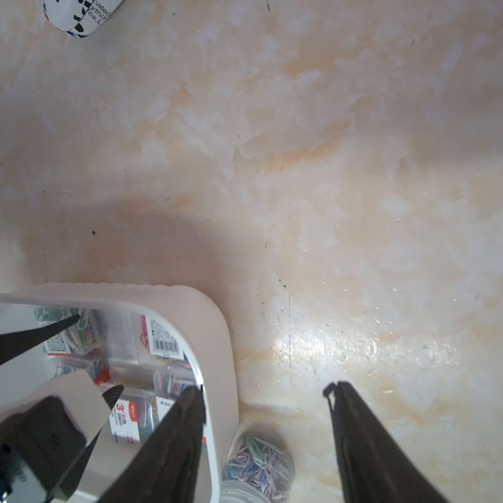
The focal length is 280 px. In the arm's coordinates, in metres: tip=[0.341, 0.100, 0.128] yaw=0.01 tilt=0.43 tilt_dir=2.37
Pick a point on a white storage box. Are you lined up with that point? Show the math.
White storage box: pixel (6, 318)
Spot straight below the gripper: (316, 295)
Gap right in the image ≈ -0.287 m
Gap up in the image ≈ -0.043 m
Image right, in the arm's axes = (cos(yaw), sin(yaw)) = (cos(0.01), sin(0.01)) = (1.000, 0.010)
Image up, in the arm's axes = (-sin(yaw), cos(yaw)) = (-0.010, 1.000)
Move = gap right * image right + gap up * image up = -0.287 * (1.000, 0.010) + (-0.043) * (-0.010, 1.000) = (-0.287, -0.046) m
Goal = tip + move = (0.341, 0.100) + (-0.287, -0.046) = (0.054, 0.054) m
Distance to move = sqrt((-0.287)^2 + (-0.046)^2) = 0.291 m
Lined up (within 0.02 m)? 0.291 >= 0.02, so no
